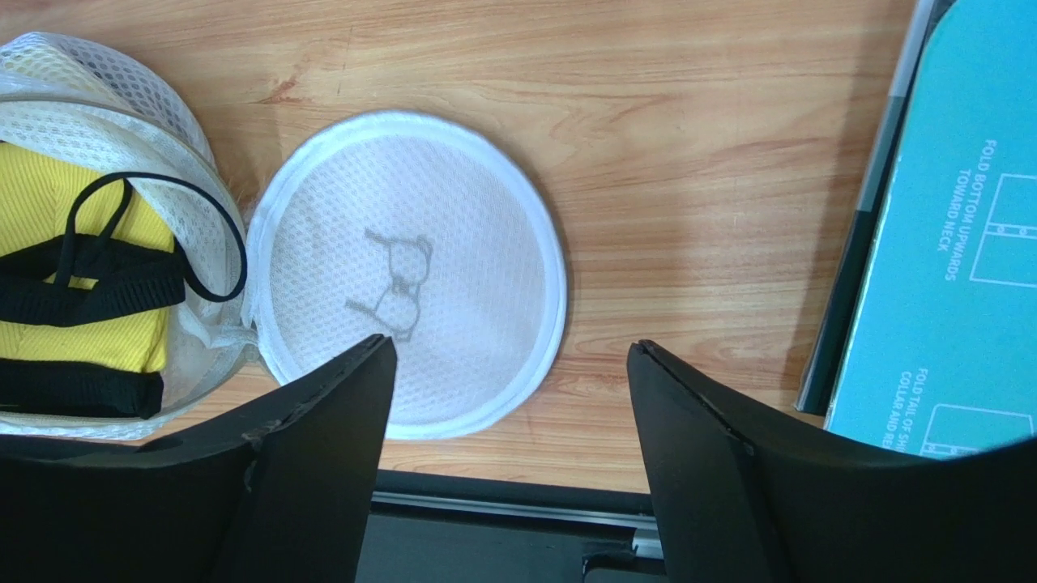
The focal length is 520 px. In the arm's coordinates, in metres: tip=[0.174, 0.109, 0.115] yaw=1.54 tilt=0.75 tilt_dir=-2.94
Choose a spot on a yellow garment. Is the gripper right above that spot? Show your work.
Yellow garment: at (120, 342)
Spot straight below the gripper: (558, 293)
Gap right in the picture ≈ -0.174 m
Gap up in the picture ≈ -0.013 m
Picture right, in the arm's axes = (cos(yaw), sin(yaw)) = (cos(1.54), sin(1.54)) = (0.031, 1.000)
Picture up, in the arm's axes = (-sin(yaw), cos(yaw)) = (-1.000, 0.031)
Move = gap right × picture right + gap up × picture up = -0.174 × (0.031, 1.000) + (-0.013) × (-1.000, 0.031) = (0.008, -0.174) m
New position = tip + move = (0.174, 0.109) + (0.008, -0.174) = (0.182, -0.065) m
Length of the move = √(0.008² + (-0.174)²) = 0.174 m
Lined up (within 0.02 m)? 0.174 ≥ 0.02, so no
